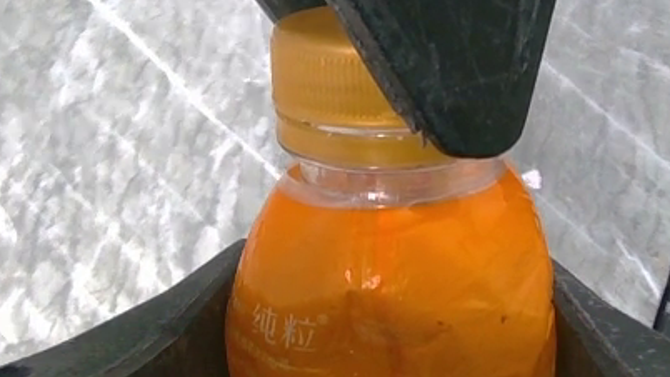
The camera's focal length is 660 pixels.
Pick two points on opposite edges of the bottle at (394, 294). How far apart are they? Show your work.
Real span ≈ 5.2 cm
Edges: (234, 294), (550, 294)
Span in the image = 550 − 234 = 316 px
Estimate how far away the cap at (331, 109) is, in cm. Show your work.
Real span ≈ 2.7 cm
Edges: (273, 34), (376, 167)
Span in the image = √((376 − 273)² + (167 − 34)²) = 168 px
Depth = focal length × real span / span in the image = 660 × 2.7 / 168 = 10.6 cm
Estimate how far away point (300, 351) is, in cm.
9.9
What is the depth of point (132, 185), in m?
0.320
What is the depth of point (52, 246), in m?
0.317
